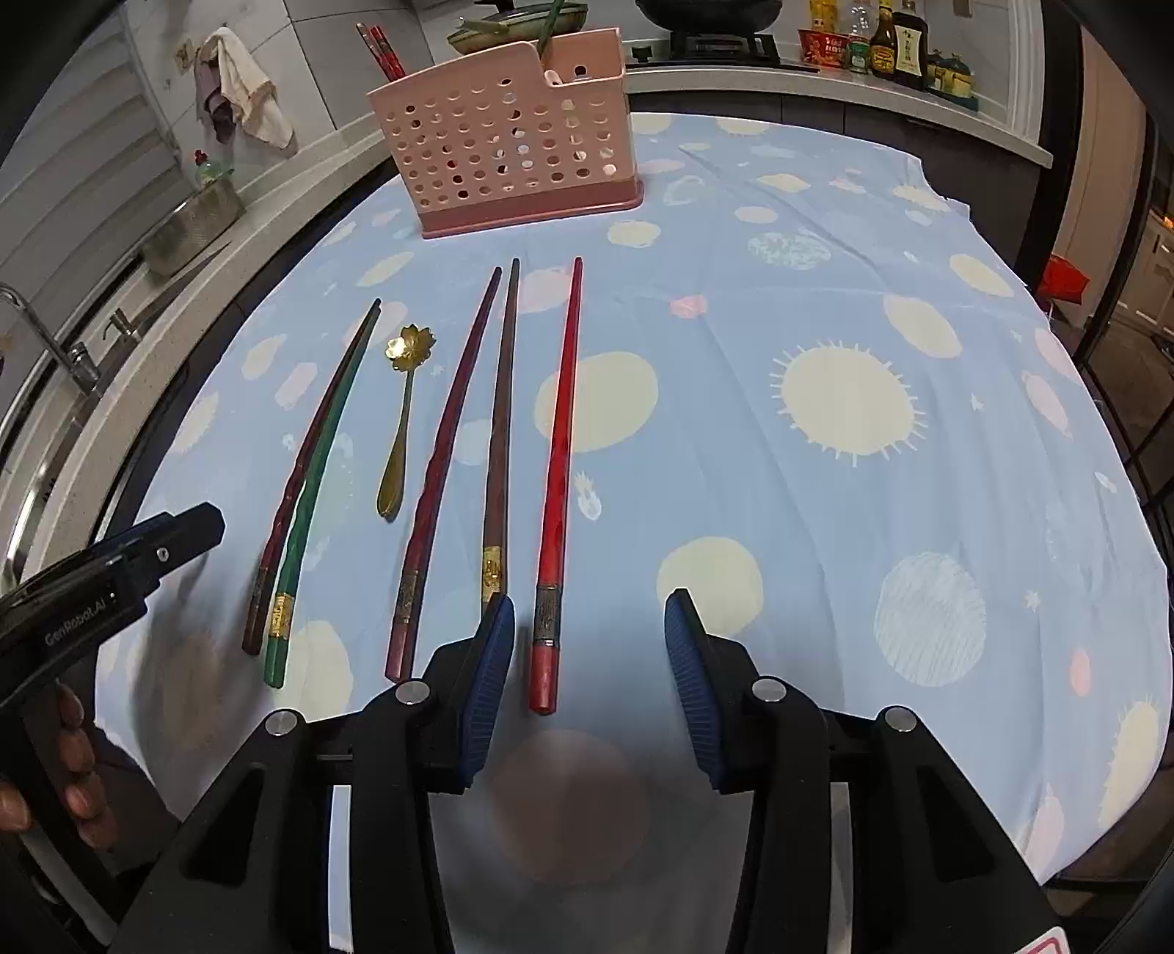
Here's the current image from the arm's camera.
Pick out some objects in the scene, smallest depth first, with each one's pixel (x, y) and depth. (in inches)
red chopstick: [545, 646], 5.3 in
red chopstick: [405, 623], 5.7 in
brown chopstick: [253, 636], 6.0 in
brown chopstick: [494, 549], 6.1 in
gold spoon: [407, 351], 8.6 in

